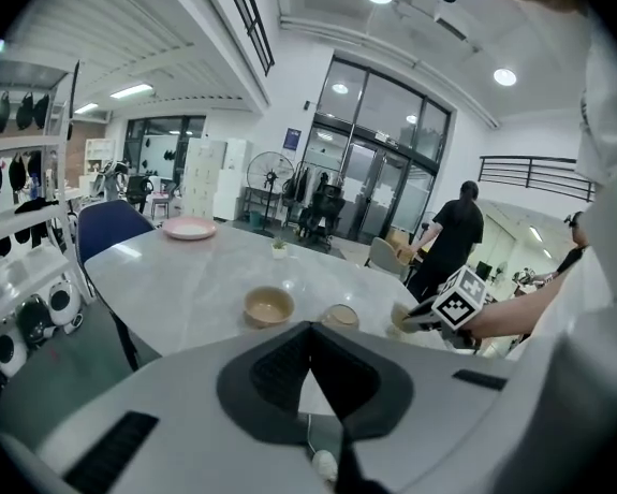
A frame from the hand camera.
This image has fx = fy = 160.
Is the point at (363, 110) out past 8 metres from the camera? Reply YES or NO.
NO

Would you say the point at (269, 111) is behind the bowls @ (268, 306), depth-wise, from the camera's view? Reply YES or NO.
YES

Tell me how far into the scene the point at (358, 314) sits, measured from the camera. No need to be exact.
46 centimetres

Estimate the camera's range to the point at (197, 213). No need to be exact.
317 centimetres

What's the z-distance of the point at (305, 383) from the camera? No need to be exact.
24 centimetres

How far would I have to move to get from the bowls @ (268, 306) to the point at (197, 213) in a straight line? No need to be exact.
376 centimetres

